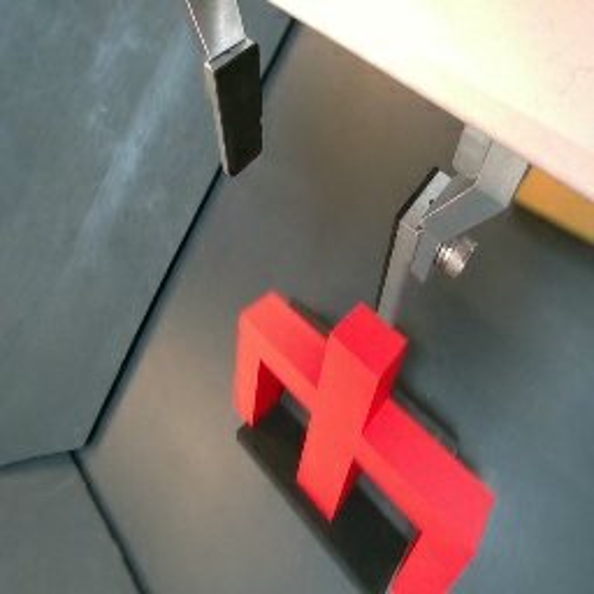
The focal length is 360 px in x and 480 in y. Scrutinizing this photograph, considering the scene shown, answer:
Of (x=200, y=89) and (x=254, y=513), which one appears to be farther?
(x=200, y=89)

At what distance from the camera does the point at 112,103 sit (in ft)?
1.039

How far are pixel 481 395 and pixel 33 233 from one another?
1.226ft

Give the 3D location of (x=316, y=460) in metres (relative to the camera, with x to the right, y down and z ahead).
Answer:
(0.016, 0.075, 0.221)

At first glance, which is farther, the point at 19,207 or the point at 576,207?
the point at 19,207

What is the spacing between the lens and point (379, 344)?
0.183m

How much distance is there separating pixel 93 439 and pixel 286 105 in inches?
12.29

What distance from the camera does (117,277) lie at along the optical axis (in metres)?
0.338

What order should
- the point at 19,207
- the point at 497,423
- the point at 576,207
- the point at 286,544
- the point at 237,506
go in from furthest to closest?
the point at 19,207 > the point at 237,506 > the point at 286,544 > the point at 497,423 > the point at 576,207

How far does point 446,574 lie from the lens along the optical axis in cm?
17.5

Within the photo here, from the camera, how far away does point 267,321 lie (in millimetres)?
231

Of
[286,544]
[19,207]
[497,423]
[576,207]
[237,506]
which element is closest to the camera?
[576,207]

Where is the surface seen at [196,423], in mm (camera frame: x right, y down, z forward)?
(-83, 84, 318)

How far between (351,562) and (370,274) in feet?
0.483

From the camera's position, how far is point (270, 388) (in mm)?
261

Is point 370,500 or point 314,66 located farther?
point 314,66

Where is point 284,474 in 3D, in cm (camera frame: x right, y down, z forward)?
(-0.4, 9.0, 24.3)

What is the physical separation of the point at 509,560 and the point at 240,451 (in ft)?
0.629

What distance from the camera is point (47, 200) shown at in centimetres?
31.8

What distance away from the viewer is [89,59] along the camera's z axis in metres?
0.308

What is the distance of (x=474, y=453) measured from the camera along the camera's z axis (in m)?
0.229

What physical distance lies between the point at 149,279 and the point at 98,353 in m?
0.073

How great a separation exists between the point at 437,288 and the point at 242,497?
19.2 centimetres
